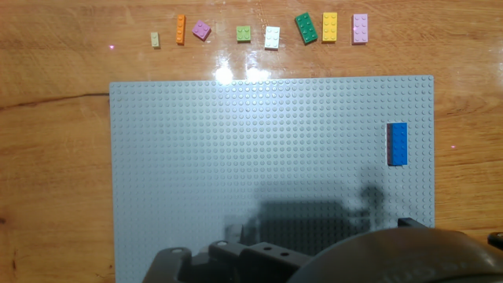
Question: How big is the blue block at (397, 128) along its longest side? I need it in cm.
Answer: 4.8 centimetres.

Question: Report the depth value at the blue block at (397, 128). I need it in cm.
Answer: Its depth is about 40.5 centimetres.

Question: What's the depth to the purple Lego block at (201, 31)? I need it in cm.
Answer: Close to 41.3 centimetres.

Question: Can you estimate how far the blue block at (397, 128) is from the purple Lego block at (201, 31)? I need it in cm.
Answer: Roughly 25.1 centimetres.

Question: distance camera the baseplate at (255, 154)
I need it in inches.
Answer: I'd say 16.7 inches.

